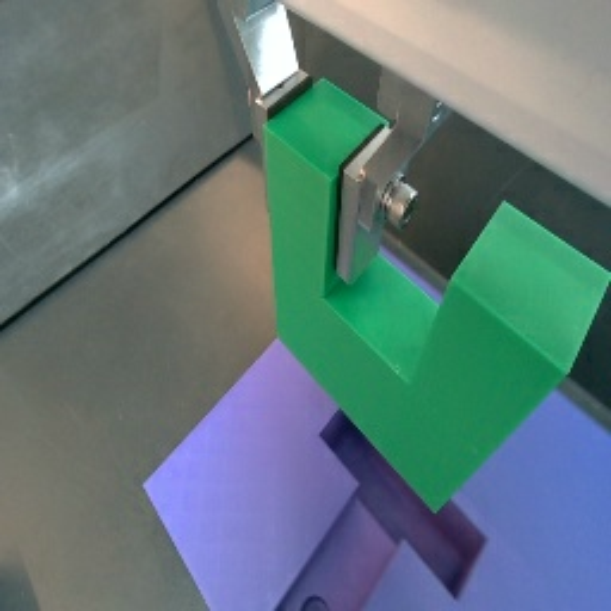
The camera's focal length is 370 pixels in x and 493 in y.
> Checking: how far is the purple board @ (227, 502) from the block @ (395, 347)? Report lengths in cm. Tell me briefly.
Close to 14.5 cm.
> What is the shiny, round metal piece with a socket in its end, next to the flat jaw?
It is a metal bolt fastened to the gripper.
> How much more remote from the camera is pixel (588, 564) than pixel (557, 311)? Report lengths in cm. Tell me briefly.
11.6 cm farther.
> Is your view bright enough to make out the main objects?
Yes, the lighting is moderate and the main objects are clear, though the background is rather dark.
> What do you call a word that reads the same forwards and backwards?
A palindrome
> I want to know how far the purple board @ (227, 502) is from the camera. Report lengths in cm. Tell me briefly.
Looks like 23.0 cm.
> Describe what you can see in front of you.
Your metal gripper is holding a green U-shaped block by one of its arms. Below it is a purple board with recessed slots, resting on a dark grey surface with a grey panel behind it.
